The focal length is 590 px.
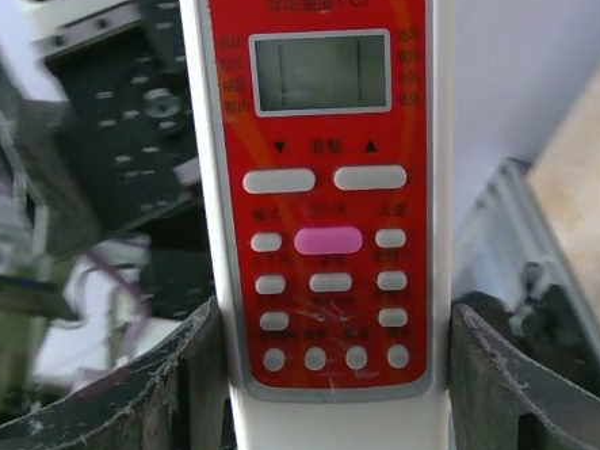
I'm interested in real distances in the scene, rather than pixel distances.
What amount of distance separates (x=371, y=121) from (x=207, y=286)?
0.264 meters

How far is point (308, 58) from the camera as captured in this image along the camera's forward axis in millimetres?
119

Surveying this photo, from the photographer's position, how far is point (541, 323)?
0.565 m

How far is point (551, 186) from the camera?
2.038 ft

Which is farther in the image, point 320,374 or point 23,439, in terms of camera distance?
point 320,374

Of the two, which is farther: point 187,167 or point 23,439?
point 187,167

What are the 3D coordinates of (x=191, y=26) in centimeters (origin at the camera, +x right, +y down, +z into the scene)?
(-2.1, -4.0, 12.0)

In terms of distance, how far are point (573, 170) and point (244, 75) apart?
556 mm

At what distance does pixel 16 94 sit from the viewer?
0.226 m

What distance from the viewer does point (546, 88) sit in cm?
66.0

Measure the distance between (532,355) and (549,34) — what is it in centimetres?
35.6

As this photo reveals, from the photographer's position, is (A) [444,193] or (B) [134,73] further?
(B) [134,73]

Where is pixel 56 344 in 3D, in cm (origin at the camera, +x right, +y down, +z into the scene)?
(-144.3, 71.7, 362.9)

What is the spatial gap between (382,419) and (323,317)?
3.0 centimetres

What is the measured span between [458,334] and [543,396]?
1.51 inches

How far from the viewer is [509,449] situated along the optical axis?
84mm

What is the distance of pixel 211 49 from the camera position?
121 millimetres

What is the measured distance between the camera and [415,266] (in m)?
0.129

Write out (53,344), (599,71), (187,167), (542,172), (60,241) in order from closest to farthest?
(60,241) < (187,167) < (599,71) < (542,172) < (53,344)

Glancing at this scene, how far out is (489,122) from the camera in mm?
690

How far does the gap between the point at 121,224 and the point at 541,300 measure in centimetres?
46.5

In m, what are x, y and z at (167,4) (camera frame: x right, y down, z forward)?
(-0.058, -0.097, 0.265)

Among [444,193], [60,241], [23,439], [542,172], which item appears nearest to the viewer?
[23,439]
